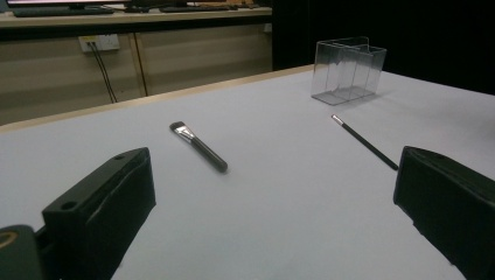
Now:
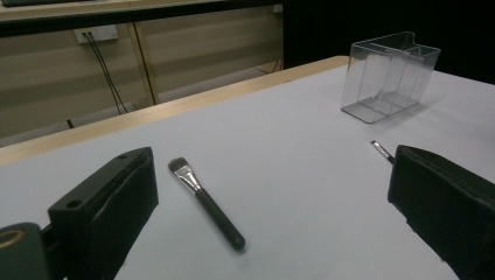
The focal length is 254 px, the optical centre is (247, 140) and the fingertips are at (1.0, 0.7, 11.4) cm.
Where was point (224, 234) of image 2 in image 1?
[211, 162]
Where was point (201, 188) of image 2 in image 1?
[195, 137]
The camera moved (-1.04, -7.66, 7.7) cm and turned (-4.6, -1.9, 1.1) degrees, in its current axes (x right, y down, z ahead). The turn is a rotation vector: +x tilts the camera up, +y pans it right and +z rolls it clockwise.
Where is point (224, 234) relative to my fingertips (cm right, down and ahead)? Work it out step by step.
In image 1: (211, 162)
Lens distortion: small
Corrected for the turn = (211, 162) rotated by (4.6, 1.9, -1.1) degrees = (220, 142)
Disparity in y = 142 - 234 = -92 px
Pixels from centre = 142 - 140 = 2 px
Depth = (focal length * move down - pixels from centre * move ahead) / disparity = (254 * (-7.66) - 2 * 7.7) / (-92) = (-1945.64 - 15.4) / (-92) = -1961.04 / (-92) = 21.3 cm
Right of the camera = (x - centre x) * depth / focal length = (224 - 247) * 21.3 / 254 = -1.9 cm
Down from the camera = (y - centre y) * depth / focal length = (234 - 140) * 21.3 / 254 = 7.9 cm
From the fingertips = (right, down, depth) - fingertips = (-1.9, 7.9, 21.3) - (1.0, 0.7, 11.4) = (-2.9, 7.2, 9.9) cm
Would the fingertips close on that exact spot? no
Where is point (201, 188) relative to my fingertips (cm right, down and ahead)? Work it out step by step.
In image 1: (195, 137)
Lens distortion: small
Corrected for the turn = (195, 137) rotated by (4.6, 1.9, -1.1) degrees = (203, 118)
Disparity in y = 118 - 188 = -70 px
Pixels from centre = 118 - 140 = -22 px
Depth = (focal length * move down - pixels from centre * move ahead) / disparity = (254 * (-7.66) - (-22) * 7.7) / (-70) = (-1945.64 - (-169.4)) / (-70) = -1776.24 / (-70) = 25.4 cm
Right of the camera = (x - centre x) * depth / focal length = (201 - 247) * 25.4 / 254 = -4.6 cm
Down from the camera = (y - centre y) * depth / focal length = (188 - 140) * 25.4 / 254 = 4.8 cm
From the fingertips = (right, down, depth) - fingertips = (-4.6, 4.8, 25.4) - (1.0, 0.7, 11.4) = (-5.6, 4.1, 14.0) cm
Would the fingertips close on that exact spot? no
